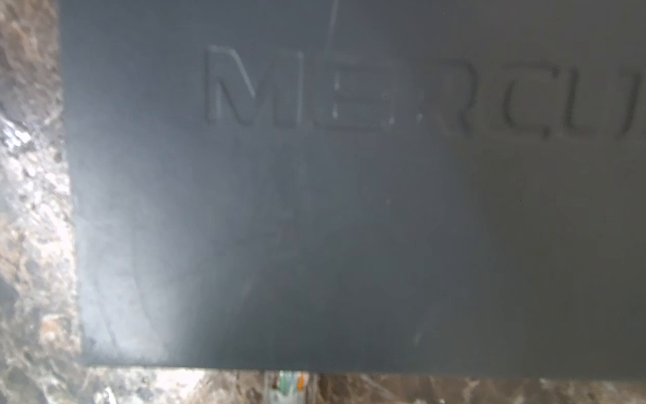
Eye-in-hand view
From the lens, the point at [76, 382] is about 87 mm away.
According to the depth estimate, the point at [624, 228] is 72 mm from the camera.
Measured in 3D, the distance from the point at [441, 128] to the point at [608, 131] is 30 mm.
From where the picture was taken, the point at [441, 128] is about 66 mm away.
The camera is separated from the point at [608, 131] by 69 mm.
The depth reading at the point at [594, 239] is 71 mm.
